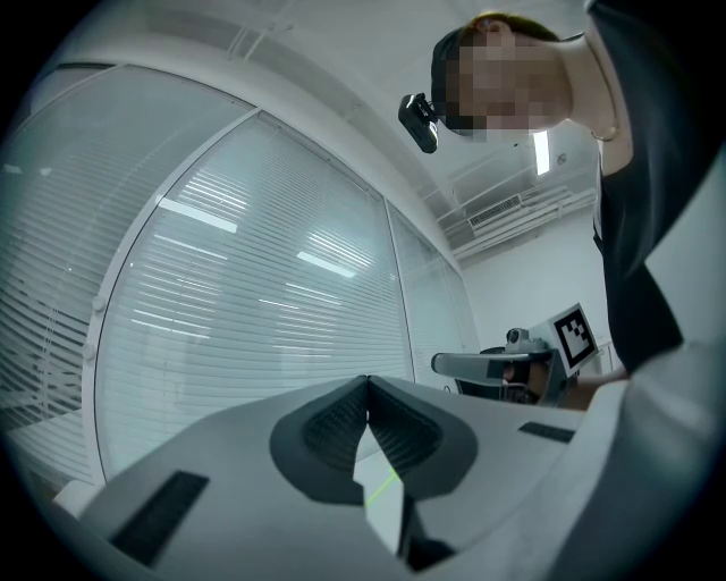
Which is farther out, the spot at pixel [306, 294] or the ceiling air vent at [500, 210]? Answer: The ceiling air vent at [500, 210]
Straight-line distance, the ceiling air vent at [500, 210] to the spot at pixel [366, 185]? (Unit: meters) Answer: 2.383 meters
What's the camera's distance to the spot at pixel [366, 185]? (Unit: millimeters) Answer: 1201 millimeters
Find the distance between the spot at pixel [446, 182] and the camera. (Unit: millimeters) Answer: 2281 millimeters
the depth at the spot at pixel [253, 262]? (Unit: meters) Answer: 0.439 meters
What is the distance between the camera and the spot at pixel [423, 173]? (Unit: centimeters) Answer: 217.3 centimeters
